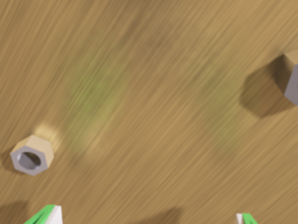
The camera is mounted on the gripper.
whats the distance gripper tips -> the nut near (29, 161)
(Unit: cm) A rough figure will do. The separation between the fingertips and the nut near (29, 161) measures 5 cm.
